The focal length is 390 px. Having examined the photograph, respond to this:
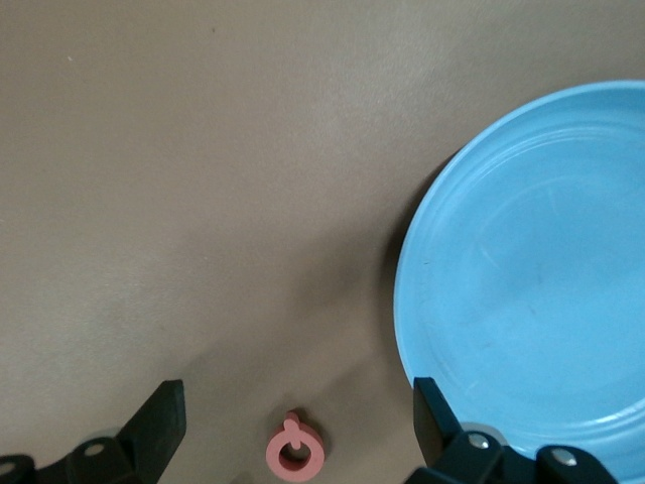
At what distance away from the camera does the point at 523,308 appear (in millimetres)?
206

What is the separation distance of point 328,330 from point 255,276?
49 millimetres

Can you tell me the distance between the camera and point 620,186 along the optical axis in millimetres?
197

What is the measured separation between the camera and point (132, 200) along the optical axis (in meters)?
0.206

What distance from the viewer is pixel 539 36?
193 mm

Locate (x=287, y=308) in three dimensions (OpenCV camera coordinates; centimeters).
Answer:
(-2.0, 3.5, 21.3)

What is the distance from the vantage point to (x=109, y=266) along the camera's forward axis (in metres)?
0.211

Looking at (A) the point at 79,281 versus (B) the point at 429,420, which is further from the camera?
(A) the point at 79,281

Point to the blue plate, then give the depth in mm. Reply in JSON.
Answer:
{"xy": [535, 271], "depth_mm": 204}

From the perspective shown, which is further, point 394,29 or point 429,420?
point 394,29

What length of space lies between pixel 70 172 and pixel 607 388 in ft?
1.023

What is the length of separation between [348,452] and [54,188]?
0.715 ft

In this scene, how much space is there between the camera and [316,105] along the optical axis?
0.198 m

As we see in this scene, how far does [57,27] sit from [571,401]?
1.094 feet

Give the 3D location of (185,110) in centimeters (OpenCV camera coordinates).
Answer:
(-7.1, -6.8, 19.9)

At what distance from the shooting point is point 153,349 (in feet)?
0.711

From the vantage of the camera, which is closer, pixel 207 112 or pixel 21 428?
pixel 207 112

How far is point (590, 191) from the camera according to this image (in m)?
0.198
